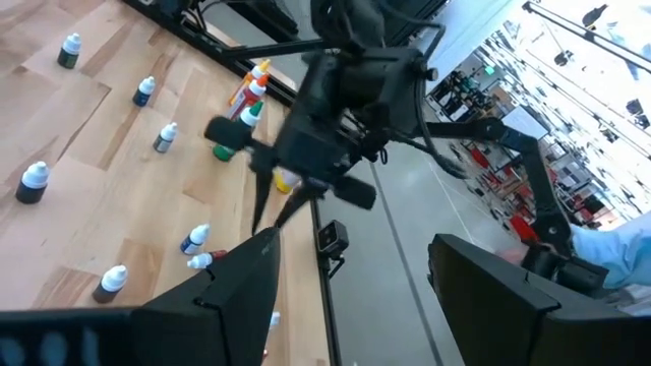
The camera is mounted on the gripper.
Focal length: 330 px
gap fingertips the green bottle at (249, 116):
40.9 cm
